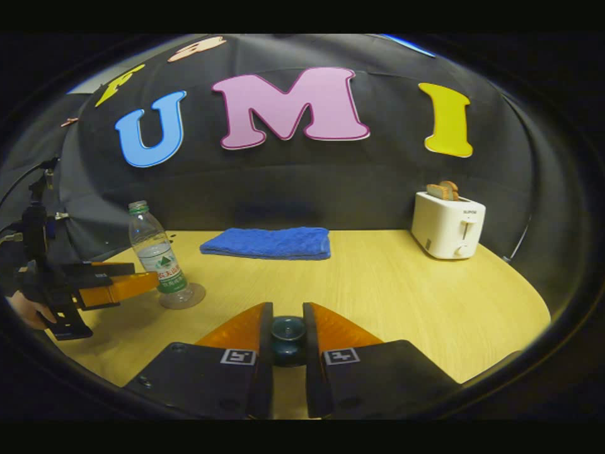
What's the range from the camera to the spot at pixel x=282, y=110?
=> I'd say 17.0in.
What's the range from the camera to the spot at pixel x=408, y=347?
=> I'd say 2.6in.
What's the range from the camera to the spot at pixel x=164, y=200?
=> I'd say 23.3in.
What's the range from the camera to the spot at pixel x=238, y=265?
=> I'd say 17.3in.
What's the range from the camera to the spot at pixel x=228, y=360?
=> I'd say 2.4in.
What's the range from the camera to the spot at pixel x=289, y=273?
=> I'd say 15.8in.
